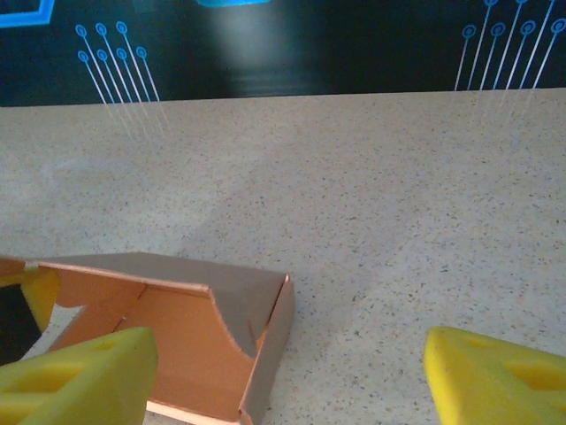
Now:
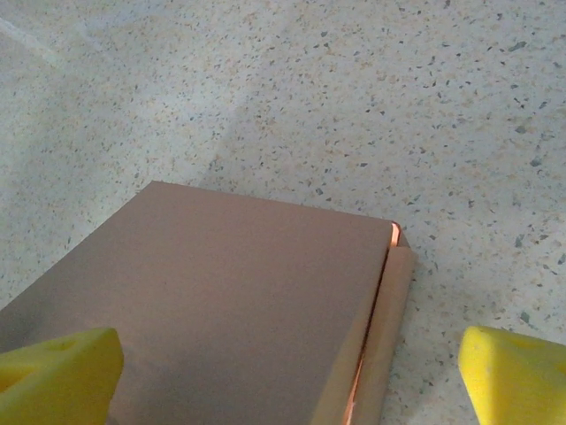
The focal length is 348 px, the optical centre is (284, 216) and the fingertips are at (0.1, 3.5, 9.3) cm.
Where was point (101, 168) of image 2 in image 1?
[79, 248]
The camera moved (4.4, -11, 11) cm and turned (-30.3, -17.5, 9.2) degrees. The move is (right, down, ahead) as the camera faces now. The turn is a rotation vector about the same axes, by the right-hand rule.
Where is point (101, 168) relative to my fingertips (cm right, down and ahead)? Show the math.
Match in image 1: (79, 248)
Lens distortion: small
Without the rotation = (79, 248) rotated by (30.3, 17.5, -9.2) degrees = (188, 85)
Parallax in x = 188 - 101 = 87 px
Pixels from centre = 188 - 284 = -96 px
Depth = (focal length * move right - pixels from centre * move ahead) / parallax = (348 * 4.4 - (-96) * 11) / 87 = (1531.2 - (-1056)) / 87 = 2587.2 / 87 = 29.7 cm
Right of the camera: about -15.8 cm
Down from the camera: about -4.1 cm
Offset = (right, down, depth) - fingertips = (-15.8, -4.1, 29.7) - (0.1, 3.5, 9.3) = (-15.9, -7.6, 20.4) cm
Between the fingers? no
